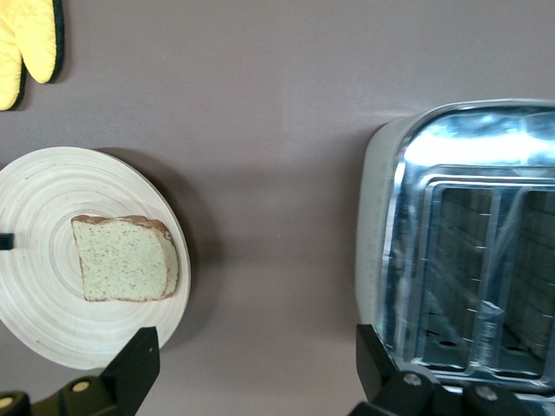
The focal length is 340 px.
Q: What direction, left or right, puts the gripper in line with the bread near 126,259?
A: Left
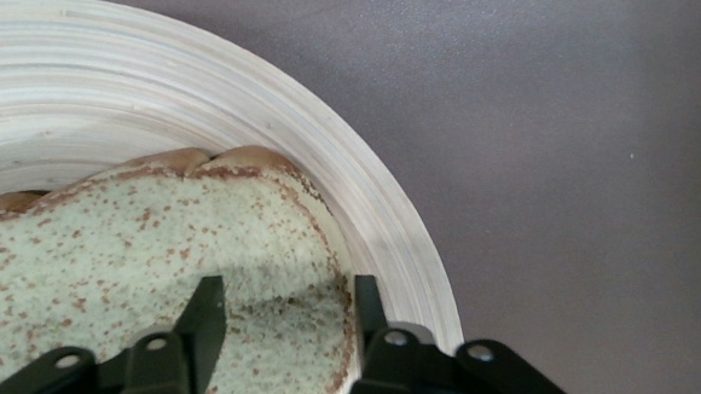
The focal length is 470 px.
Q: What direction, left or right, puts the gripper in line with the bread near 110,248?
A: Left
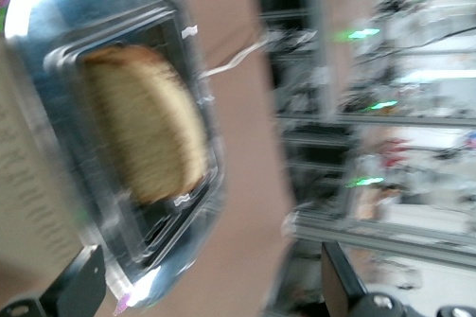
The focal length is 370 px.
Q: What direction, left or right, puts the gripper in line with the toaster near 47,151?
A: Left
